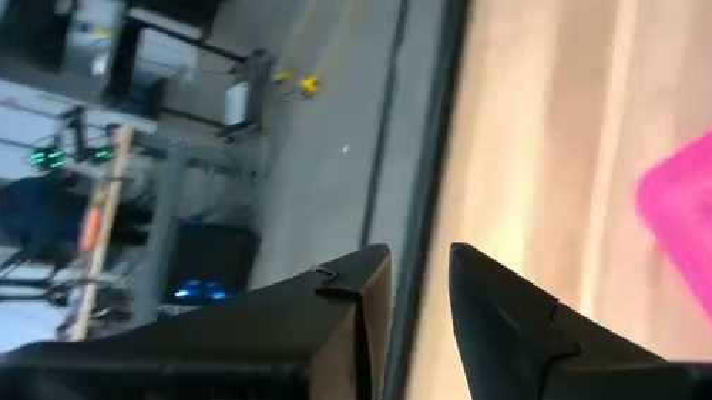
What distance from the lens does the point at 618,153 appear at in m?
0.299

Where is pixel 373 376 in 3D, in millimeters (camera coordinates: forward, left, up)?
(85, -3, -32)

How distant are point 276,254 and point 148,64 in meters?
2.291

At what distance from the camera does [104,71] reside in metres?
2.872

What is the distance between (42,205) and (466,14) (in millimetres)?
3373

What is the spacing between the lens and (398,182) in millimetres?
1867

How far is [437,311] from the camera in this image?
398 mm

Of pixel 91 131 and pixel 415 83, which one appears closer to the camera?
pixel 415 83

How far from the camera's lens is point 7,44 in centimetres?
260.8

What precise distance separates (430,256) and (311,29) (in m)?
2.773

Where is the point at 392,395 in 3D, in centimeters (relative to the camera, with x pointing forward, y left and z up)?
(40.7, -3.2, -17.2)

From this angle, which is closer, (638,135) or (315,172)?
(638,135)

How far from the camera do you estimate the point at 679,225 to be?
0.261 meters

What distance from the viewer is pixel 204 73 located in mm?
4006

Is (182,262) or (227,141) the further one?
(227,141)

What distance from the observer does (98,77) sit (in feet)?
9.549

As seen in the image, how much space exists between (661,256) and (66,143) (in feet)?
11.737

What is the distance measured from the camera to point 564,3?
1.176 feet

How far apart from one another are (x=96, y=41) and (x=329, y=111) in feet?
5.270

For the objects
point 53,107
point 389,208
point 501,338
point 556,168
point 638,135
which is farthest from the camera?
point 53,107

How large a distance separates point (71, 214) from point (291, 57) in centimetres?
181.4

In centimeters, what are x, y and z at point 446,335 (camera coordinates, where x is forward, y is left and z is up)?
(38.5, -7.6, -11.3)

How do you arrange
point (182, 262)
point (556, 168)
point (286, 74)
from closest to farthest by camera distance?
1. point (556, 168)
2. point (182, 262)
3. point (286, 74)
